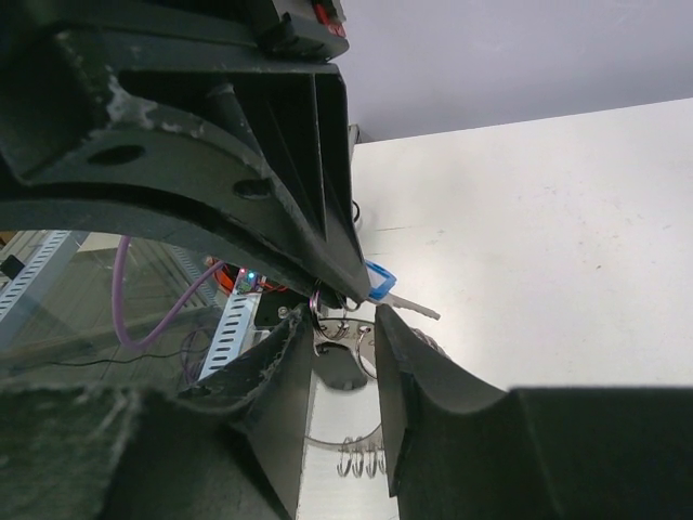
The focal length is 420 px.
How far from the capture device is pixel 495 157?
1.864 feet

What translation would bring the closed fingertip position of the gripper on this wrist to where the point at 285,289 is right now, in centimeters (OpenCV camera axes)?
(-6.9, 1.2, 32.3)

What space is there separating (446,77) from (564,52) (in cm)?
16.5

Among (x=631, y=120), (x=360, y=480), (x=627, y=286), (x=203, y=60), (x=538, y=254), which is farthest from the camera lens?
(x=631, y=120)

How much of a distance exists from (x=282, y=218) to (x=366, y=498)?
0.935 feet

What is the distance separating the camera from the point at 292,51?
0.327ft

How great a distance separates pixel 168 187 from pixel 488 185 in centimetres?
50.4

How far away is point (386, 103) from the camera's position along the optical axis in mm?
674

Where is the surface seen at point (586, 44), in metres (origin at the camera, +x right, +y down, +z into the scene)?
(0.333, -0.305, 0.583)

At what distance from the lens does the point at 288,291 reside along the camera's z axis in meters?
0.472

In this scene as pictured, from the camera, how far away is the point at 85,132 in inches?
2.09

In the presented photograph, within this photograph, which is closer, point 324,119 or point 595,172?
point 324,119

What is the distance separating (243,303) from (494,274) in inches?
10.97

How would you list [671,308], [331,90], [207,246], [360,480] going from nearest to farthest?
[207,246] → [331,90] → [360,480] → [671,308]

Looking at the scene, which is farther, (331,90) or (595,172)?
(595,172)

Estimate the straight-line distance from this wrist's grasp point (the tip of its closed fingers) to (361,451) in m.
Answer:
0.225

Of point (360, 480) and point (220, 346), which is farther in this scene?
point (220, 346)

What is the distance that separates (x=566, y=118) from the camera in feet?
1.944

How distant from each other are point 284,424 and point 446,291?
0.370 metres

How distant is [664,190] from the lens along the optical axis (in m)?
0.461

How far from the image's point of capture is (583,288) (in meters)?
0.399

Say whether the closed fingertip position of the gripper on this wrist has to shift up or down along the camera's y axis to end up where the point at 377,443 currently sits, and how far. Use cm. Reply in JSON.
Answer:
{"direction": "down", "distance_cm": 12.7}

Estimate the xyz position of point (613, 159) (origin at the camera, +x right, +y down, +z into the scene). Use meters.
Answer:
(0.326, -0.127, 0.512)

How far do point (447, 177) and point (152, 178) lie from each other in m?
0.524

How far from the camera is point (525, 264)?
0.433m

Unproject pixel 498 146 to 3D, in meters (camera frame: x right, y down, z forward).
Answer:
(0.209, -0.161, 0.582)

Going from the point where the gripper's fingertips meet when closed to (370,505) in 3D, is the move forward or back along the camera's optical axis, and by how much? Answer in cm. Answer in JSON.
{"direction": "forward", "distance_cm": 16.2}
